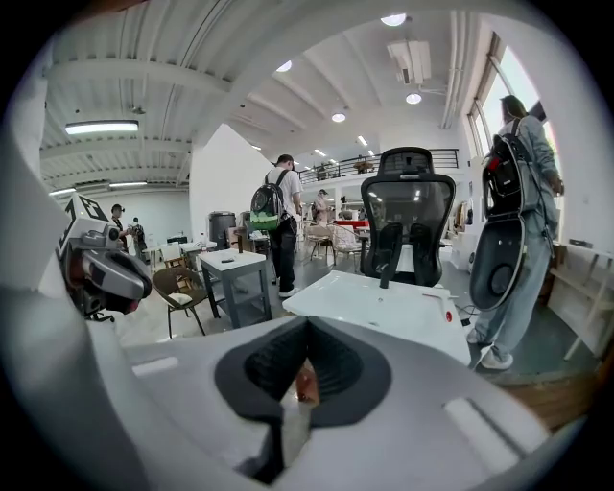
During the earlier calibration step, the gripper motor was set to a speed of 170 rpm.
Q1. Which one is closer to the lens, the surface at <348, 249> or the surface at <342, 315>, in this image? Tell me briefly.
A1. Going with the surface at <342, 315>.

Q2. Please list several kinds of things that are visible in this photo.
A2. People, chairs, tables, a backpack, ceiling lights

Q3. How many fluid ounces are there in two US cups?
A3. 16 fluid ounces

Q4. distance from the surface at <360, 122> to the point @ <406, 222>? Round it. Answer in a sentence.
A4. The distance is about 6.1 meters.

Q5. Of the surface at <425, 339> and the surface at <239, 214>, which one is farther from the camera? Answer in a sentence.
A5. The farther one is the surface at <239, 214>.

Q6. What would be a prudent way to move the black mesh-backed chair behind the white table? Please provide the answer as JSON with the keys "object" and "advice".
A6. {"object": "black mesh-backed chair", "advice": "Hold the firm frame rather than the mesh, and move it slowly while keeping clear of the table and nearby people."}

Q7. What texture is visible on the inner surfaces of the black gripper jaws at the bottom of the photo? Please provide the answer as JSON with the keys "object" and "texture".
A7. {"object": "black gripper jaws", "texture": "ridged"}

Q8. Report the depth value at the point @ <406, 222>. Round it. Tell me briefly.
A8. Approximately 0.7 meters.

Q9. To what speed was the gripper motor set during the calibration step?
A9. 170 rpm

